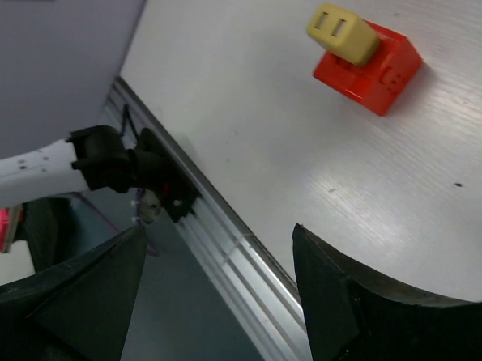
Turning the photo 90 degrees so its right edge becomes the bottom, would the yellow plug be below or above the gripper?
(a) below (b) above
(a)
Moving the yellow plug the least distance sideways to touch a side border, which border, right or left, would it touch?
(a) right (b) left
(a)
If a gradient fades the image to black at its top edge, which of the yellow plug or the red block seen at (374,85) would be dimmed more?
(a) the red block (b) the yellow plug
(b)
